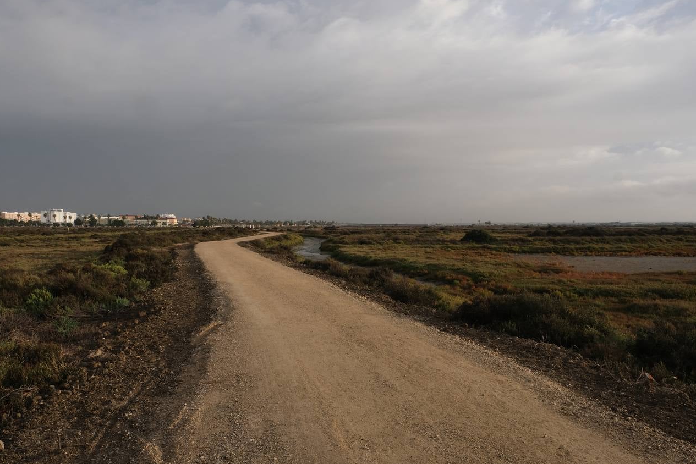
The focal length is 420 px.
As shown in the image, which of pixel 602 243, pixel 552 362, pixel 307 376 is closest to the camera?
pixel 307 376

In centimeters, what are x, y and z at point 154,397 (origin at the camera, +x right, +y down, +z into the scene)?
(-265, 227, 577)

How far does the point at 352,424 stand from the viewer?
4.87 meters

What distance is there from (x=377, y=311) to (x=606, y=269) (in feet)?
104

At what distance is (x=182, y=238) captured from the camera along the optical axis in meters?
61.5

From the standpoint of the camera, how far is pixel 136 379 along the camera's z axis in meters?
6.57

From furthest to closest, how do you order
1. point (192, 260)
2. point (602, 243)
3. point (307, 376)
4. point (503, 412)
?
1. point (602, 243)
2. point (192, 260)
3. point (307, 376)
4. point (503, 412)

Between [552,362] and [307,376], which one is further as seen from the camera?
[552,362]

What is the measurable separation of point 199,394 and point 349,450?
253 centimetres

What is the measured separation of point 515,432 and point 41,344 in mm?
7738

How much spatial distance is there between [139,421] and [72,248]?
52905 millimetres

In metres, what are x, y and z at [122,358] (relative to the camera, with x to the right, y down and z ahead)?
(-3.95, 2.24, 7.44)

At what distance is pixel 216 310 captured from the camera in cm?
1156

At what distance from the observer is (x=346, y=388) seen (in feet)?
19.6

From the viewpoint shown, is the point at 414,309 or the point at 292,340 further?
the point at 414,309

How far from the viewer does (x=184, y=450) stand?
14.2 feet

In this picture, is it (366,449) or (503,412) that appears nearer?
(366,449)

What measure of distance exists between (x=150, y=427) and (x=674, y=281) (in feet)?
99.2

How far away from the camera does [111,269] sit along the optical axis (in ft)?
61.5

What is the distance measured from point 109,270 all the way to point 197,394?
14.5m

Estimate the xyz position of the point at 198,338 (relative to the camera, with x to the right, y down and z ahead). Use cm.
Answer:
(-312, 225, 885)

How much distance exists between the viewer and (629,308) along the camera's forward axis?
1782 cm

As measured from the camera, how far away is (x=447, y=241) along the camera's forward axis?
74.7m
